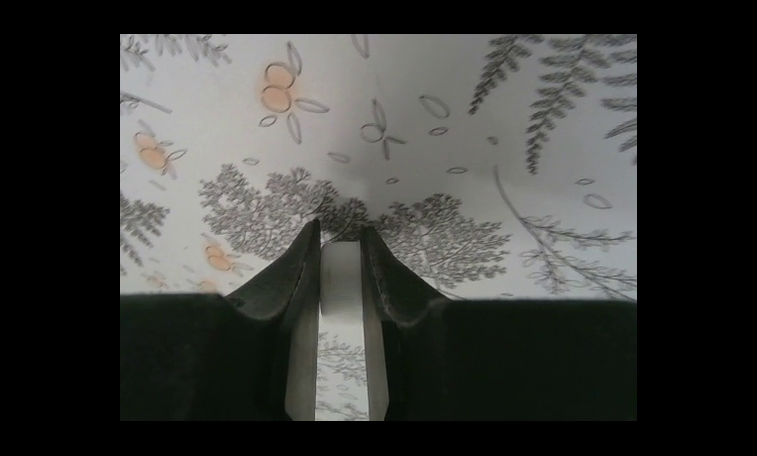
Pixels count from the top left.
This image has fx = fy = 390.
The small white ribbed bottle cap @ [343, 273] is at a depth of 136 mm.
